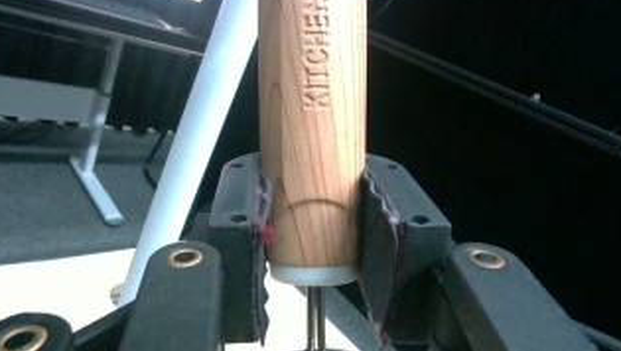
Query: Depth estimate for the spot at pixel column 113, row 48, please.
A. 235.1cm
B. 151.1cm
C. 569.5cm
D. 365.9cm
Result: B.
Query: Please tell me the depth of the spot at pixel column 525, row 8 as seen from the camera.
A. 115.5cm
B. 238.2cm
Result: A.
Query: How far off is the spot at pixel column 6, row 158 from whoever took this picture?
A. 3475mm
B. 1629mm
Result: B.
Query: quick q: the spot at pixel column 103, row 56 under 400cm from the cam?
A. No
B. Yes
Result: B.
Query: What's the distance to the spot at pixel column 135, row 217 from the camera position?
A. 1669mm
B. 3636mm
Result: A.
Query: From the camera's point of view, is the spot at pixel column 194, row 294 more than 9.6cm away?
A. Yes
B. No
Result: B.
